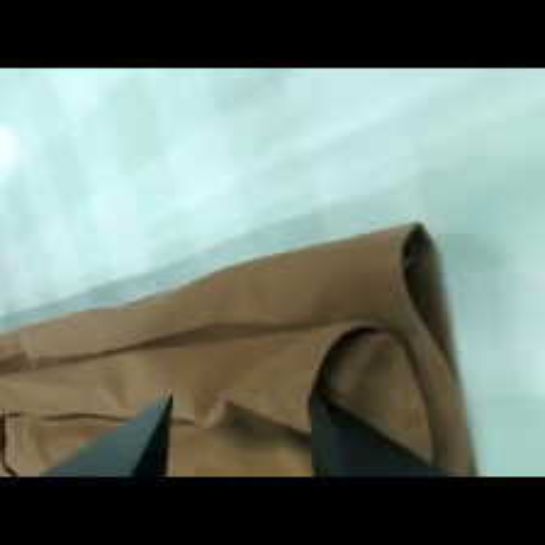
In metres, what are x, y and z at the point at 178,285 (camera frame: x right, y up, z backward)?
(-0.029, 0.009, -0.284)

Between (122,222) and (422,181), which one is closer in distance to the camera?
(422,181)

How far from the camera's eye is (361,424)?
0.167m

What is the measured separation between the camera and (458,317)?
18.1cm

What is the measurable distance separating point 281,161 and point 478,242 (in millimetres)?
80

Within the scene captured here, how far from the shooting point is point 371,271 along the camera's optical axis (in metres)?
0.187

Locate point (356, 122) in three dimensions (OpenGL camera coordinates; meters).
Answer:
(0.040, 0.060, -0.187)

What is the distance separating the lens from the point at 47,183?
1.165 feet

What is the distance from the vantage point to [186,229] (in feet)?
0.881

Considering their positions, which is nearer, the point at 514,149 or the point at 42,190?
the point at 514,149

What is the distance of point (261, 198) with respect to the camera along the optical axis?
0.228 m

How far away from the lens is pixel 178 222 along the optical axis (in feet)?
0.887

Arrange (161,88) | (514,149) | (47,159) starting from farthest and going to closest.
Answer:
(47,159) > (161,88) > (514,149)

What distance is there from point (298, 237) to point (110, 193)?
13.2 centimetres

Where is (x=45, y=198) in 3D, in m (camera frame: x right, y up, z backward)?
(-0.125, 0.068, -0.363)

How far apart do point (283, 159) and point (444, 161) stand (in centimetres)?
6.4

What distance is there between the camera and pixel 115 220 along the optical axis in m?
0.310

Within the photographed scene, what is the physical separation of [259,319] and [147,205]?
10.1cm

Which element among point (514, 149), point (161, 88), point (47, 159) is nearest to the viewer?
point (514, 149)

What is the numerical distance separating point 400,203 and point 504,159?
0.115ft

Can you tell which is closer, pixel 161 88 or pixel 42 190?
pixel 161 88

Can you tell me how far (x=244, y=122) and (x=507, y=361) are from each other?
130 mm

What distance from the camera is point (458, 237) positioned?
0.174 metres
